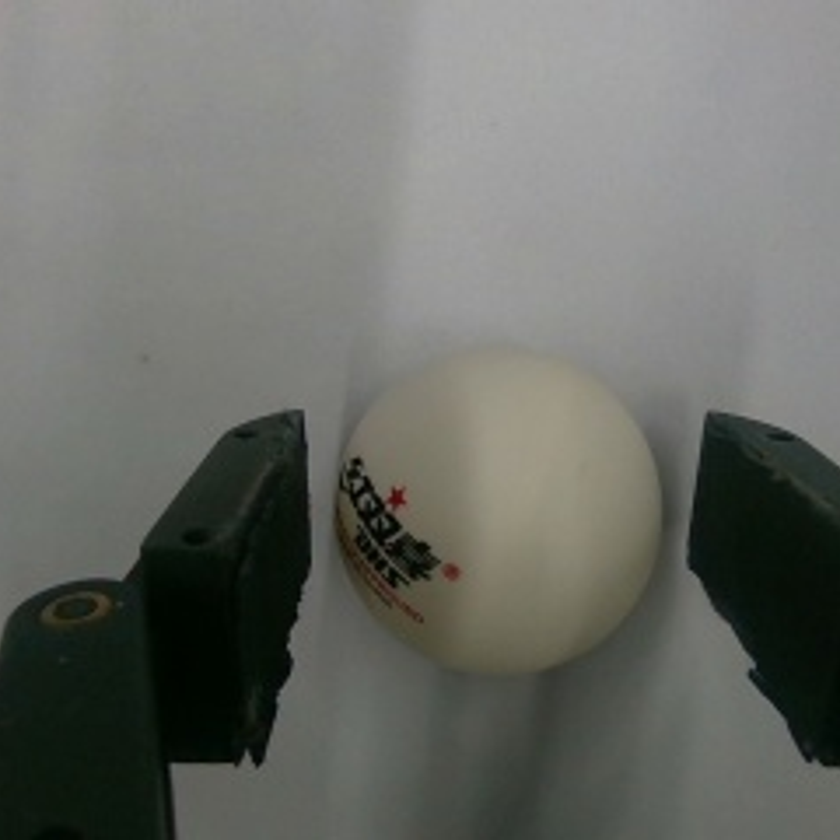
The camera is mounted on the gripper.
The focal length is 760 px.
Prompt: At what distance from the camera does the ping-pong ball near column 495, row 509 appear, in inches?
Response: 2.7 in

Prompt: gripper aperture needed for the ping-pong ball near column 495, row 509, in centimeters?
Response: 3.2 cm

